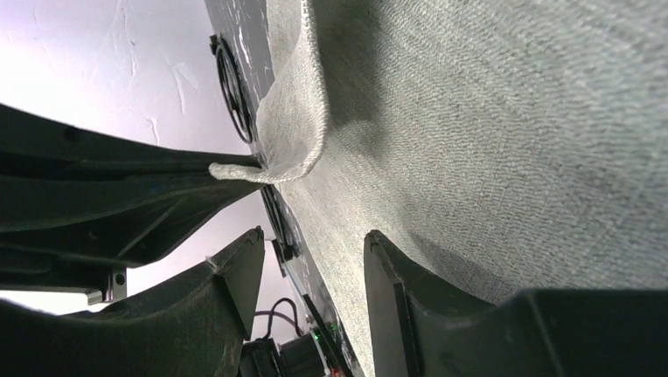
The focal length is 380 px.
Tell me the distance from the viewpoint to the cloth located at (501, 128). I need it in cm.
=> 8.7 cm
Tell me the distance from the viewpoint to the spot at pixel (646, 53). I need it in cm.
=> 5.6 cm
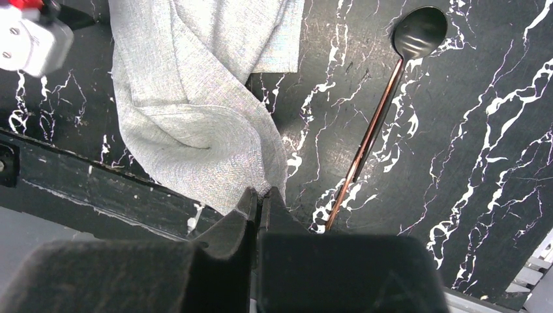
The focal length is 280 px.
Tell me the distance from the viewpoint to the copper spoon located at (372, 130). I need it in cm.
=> 34.4 cm
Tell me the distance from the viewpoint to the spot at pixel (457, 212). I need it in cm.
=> 36.3 cm
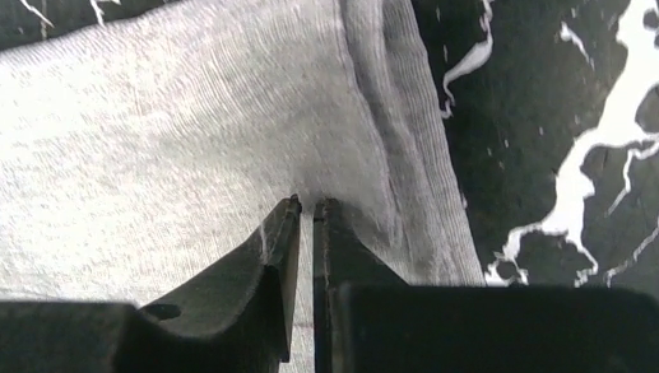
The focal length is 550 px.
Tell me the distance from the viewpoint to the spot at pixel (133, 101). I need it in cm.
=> 15.0 cm
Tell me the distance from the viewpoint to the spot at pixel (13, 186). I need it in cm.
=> 18.2 cm
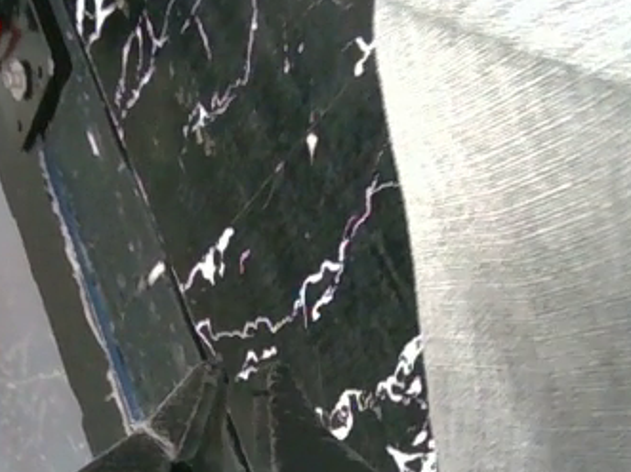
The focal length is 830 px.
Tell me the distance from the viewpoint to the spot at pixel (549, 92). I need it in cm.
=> 15.4 cm
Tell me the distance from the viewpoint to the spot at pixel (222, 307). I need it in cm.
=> 29.5 cm
